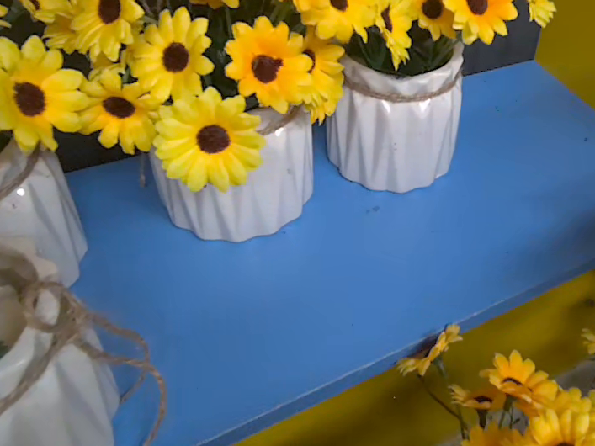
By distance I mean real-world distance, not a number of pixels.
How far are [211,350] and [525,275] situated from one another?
6.90 inches

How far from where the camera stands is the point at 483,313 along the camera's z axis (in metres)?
0.302

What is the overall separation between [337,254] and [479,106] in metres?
0.183

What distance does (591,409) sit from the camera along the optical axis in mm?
288

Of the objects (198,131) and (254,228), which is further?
(254,228)

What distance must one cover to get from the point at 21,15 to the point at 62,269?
0.379ft

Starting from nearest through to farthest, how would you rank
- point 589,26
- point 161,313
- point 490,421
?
1. point 490,421
2. point 161,313
3. point 589,26

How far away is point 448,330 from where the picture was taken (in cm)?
29.2

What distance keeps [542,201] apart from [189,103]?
0.786 ft

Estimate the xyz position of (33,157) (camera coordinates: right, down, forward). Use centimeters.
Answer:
(-11.7, -2.9, 29.8)

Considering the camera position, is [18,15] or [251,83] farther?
[18,15]

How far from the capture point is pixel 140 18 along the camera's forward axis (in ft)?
0.797

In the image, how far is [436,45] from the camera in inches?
13.10

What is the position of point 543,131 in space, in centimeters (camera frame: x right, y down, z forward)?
(18.9, -6.6, 40.3)

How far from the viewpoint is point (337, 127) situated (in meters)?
0.359

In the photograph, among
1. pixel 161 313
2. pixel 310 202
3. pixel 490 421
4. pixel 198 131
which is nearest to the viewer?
pixel 198 131

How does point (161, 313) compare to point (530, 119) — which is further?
point (530, 119)

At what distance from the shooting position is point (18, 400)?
0.217m

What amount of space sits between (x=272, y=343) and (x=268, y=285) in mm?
36

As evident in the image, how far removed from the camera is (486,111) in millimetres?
423

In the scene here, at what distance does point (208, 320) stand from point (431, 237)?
0.133 m

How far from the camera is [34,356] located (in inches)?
8.48

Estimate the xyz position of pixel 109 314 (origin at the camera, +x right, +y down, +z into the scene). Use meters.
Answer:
(-0.089, 0.042, 0.321)
